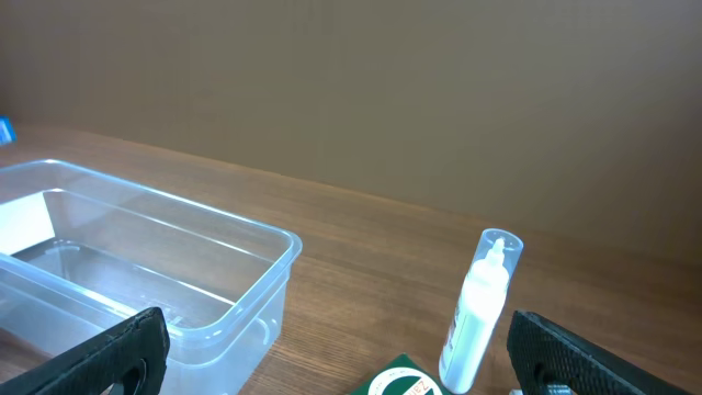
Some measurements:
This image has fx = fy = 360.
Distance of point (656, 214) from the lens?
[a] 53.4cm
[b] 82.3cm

a

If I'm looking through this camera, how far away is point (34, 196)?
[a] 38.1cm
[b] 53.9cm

a

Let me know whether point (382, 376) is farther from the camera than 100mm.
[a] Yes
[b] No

a

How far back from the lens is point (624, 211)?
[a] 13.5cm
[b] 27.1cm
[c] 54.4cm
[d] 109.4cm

c

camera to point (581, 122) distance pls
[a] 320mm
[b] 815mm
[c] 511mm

c

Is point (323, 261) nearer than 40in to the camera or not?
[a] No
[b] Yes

b

